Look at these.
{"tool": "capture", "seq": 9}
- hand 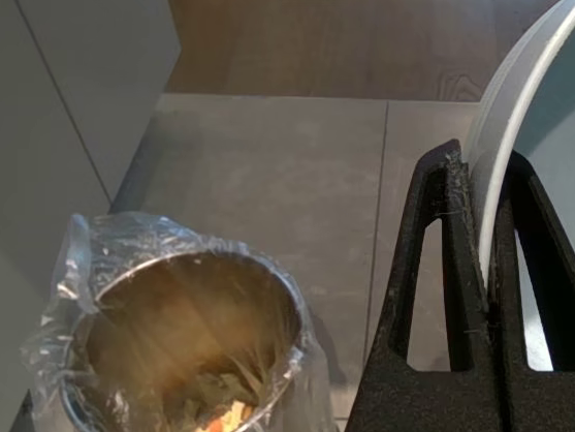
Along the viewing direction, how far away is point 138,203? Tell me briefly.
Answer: I'd estimate 109.0 cm.
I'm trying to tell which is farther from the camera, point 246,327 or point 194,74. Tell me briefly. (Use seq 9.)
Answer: That's point 194,74.
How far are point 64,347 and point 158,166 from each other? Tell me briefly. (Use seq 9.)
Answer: Estimated: 58.2 cm.
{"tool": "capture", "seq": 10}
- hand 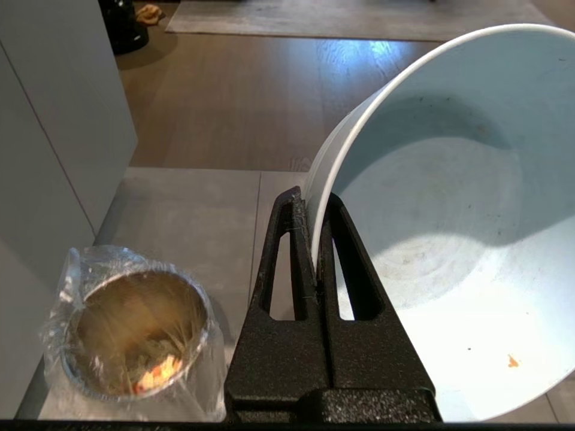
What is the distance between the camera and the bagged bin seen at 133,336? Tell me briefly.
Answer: 66.9 cm, roughly.
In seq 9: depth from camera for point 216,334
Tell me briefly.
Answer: Point 216,334 sits about 72.1 cm away.
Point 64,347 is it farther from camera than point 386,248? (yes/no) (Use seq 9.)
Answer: no
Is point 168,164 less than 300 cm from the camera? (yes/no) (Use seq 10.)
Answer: yes
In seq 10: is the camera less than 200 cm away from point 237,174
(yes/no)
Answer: yes
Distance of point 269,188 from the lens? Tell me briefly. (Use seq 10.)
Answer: 115.2 cm, roughly.
